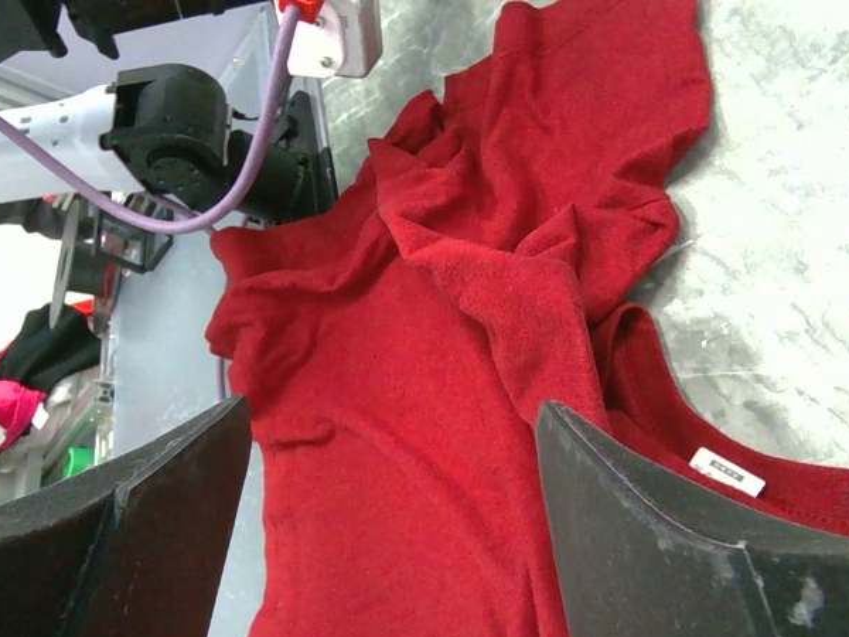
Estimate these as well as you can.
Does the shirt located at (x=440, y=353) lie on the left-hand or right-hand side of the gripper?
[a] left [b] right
b
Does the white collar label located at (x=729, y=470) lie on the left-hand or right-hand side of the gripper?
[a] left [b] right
b
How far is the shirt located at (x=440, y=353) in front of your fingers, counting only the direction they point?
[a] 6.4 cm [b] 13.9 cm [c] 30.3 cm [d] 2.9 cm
b
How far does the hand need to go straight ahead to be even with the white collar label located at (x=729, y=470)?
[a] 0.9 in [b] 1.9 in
a
